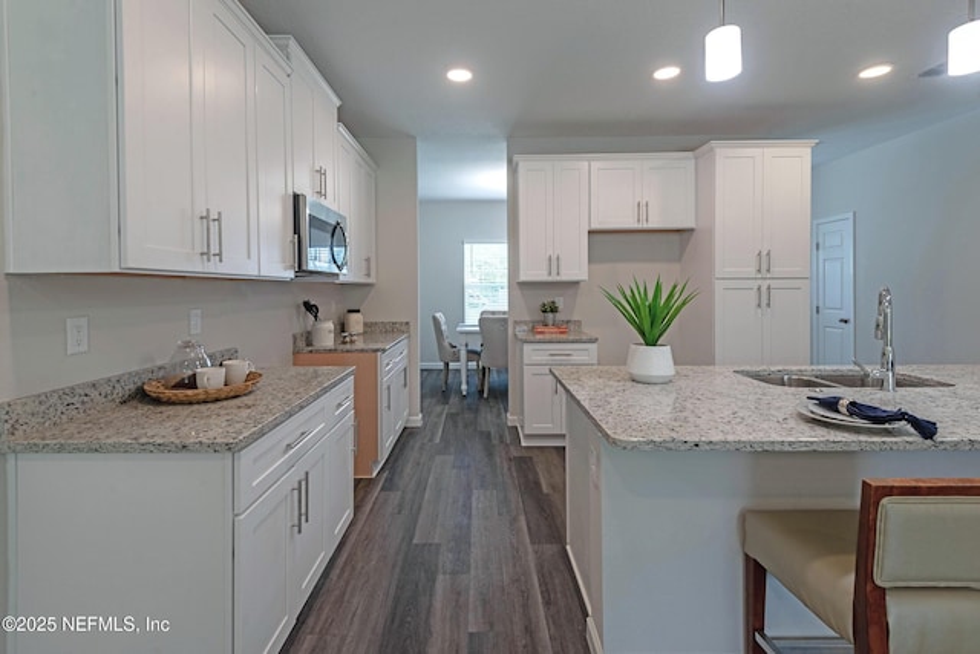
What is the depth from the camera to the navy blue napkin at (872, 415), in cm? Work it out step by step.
Edges: (810, 403), (938, 429)
True span across the line of sight: about 35.4 cm
Span in pixels = sqrt((938 - 810)^2 + (429 - 403)^2) = 131 px
Focal length: about 500 px
Depth = focal length * true span / span in pixels = 500 * 35.4 / 131 = 135.1 cm
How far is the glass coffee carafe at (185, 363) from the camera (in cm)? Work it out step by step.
Edges: (188, 339), (188, 387)
True span across the line of sight: about 18.9 cm
Span in pixels = 387 - 339 = 48 px
Depth = focal length * true span / span in pixels = 500 * 18.9 / 48 = 196.9 cm
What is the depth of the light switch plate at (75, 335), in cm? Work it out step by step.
Edges: (76, 317), (77, 354)
True span across the line of sight: about 11.9 cm
Span in pixels = sqrt((77 - 76)^2 + (354 - 317)^2) = 37 px
Depth = focal length * true span / span in pixels = 500 * 11.9 / 37 = 160.8 cm
